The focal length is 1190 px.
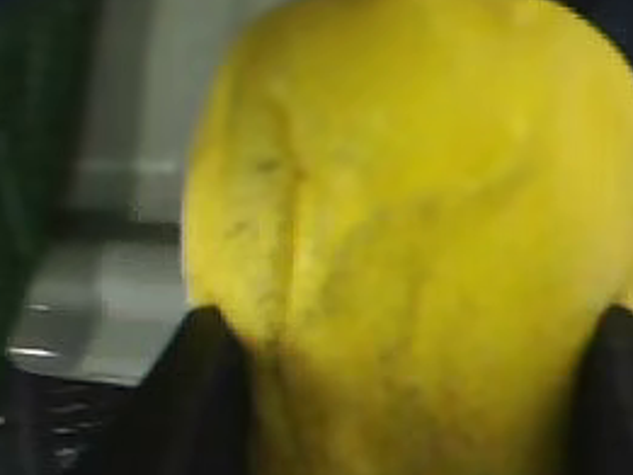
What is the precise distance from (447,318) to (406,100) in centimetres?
1.9

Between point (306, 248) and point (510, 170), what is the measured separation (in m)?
0.018

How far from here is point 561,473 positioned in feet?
0.356

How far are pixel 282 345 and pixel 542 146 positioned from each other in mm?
28

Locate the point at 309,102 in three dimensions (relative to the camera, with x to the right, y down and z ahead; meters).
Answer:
(-0.001, -0.012, 0.101)

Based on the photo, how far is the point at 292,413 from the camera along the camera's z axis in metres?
0.104

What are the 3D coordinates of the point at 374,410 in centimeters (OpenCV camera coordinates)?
(0.5, 1.5, 10.3)

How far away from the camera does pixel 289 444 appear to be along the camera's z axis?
0.106 metres

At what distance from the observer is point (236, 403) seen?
0.102 metres

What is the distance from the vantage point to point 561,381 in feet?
0.346

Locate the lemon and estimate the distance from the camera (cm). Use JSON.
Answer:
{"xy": [425, 241], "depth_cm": 9.9}

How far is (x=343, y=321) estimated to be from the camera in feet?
0.329

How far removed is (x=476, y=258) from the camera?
0.329ft

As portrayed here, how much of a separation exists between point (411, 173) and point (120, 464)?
0.032 metres

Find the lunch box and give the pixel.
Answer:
[246, 13]

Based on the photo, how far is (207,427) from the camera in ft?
0.310
